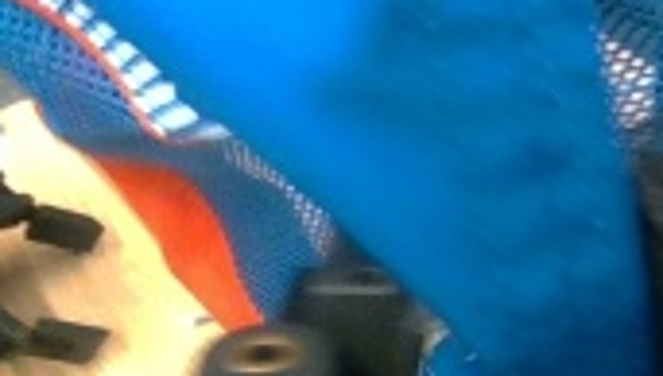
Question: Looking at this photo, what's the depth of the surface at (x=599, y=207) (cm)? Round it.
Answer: 8cm

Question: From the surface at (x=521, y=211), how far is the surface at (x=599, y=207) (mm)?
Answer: 8mm

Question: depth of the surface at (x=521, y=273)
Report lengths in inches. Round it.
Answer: 3in

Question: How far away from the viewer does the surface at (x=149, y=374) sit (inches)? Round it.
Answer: 19in

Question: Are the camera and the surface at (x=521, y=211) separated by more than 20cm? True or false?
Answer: false

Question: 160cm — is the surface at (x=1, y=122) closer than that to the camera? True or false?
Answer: true

